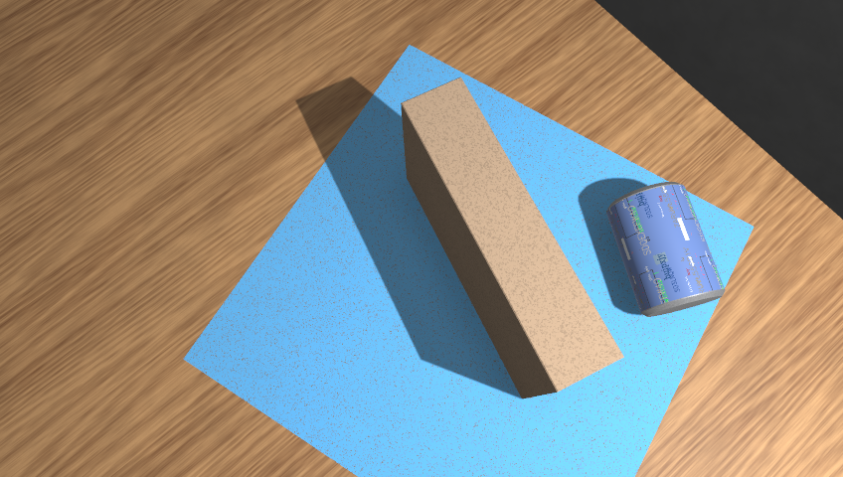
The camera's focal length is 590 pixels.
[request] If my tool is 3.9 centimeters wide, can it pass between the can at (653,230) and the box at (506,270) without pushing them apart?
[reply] Yep.
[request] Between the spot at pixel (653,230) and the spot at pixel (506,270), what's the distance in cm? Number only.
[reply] 17.7
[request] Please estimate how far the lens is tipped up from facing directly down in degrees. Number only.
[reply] 17
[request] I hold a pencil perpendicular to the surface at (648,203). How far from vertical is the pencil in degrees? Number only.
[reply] 22
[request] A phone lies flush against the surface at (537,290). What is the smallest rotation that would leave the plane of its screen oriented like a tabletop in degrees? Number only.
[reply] 0
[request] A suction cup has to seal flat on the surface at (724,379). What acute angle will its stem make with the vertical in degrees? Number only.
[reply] 0
